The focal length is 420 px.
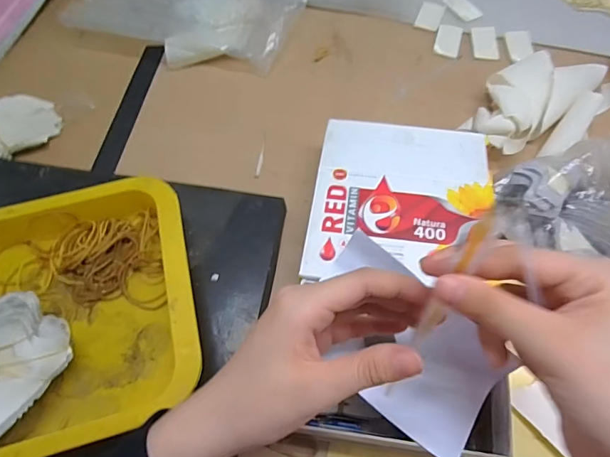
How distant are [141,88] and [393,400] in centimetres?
43.0

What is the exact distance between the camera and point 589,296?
0.184 m

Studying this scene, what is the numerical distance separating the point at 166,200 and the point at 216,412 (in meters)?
0.195

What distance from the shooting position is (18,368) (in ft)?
0.991

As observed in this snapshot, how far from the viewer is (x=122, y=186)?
0.371 m

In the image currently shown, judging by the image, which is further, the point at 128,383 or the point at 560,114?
the point at 560,114

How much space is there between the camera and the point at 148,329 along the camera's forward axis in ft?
1.173

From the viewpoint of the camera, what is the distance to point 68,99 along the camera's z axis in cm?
48.4

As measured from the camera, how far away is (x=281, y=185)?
1.461ft

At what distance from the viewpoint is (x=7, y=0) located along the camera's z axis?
53.9 cm

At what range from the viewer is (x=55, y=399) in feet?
1.100

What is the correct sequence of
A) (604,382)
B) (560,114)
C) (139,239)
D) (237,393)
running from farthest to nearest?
(560,114) > (139,239) > (237,393) > (604,382)

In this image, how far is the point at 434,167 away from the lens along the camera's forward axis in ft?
1.232

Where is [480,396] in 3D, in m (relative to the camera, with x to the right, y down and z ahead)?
(0.124, 0.117, 0.294)

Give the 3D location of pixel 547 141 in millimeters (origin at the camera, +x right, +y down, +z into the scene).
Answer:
(262, -95, 436)

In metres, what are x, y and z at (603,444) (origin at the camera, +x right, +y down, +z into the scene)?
(0.122, 0.087, 0.169)

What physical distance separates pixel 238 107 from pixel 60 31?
25.3 cm

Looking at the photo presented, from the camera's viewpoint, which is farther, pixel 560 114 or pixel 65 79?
pixel 65 79

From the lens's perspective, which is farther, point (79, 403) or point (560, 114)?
point (560, 114)

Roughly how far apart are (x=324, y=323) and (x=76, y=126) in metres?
0.395

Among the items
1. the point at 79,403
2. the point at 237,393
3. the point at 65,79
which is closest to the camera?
the point at 237,393

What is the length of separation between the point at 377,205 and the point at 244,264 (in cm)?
12.8

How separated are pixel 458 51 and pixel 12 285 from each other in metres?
0.535
